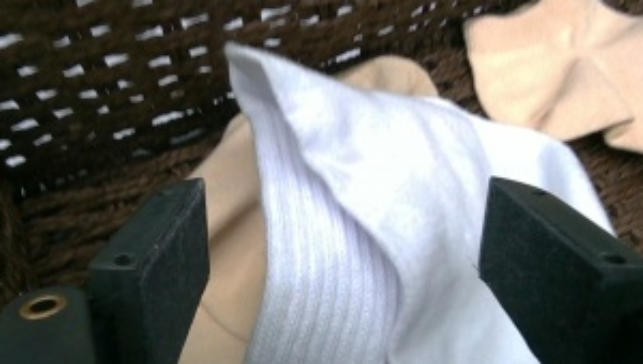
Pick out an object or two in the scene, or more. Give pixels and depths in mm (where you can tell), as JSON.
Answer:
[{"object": "beige sock", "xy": [219, 249]}, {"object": "white sock", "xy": [359, 238], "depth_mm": 108}]

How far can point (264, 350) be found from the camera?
97 mm

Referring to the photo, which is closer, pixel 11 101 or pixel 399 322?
pixel 399 322

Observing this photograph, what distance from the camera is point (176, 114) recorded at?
0.635ft

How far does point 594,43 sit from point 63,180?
0.775ft

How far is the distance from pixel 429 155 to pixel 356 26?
3.09 inches

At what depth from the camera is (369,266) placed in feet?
0.35

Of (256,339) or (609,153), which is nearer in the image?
(256,339)

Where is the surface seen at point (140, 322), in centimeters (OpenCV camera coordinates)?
(-2.7, 2.1, 6.7)

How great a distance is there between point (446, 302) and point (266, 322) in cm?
4.3

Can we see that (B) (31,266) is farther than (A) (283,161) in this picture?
Yes

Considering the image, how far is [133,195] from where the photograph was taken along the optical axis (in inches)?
7.16

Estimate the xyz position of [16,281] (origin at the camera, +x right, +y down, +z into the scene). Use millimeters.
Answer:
(-99, 32, 145)

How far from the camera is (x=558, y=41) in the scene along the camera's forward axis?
0.21 metres

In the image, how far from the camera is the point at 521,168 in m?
0.17

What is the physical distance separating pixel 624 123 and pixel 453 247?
0.13 meters

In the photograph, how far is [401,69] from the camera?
0.19 m

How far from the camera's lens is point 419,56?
21.4 cm
